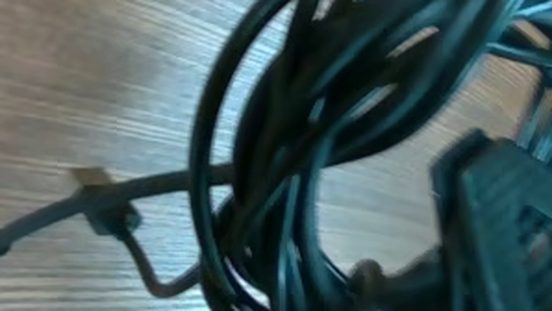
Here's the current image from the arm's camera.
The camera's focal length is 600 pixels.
pixel [12, 65] depth (from camera):
20.0 cm
pixel [75, 287] depth (from camera):
24.7 cm
pixel [91, 261] depth (from camera):
24.6 cm
pixel [162, 245] depth (from camera):
26.5 cm
pixel [349, 263] depth (from camera):
35.3 cm
pixel [0, 152] depth (from camera):
20.9 cm
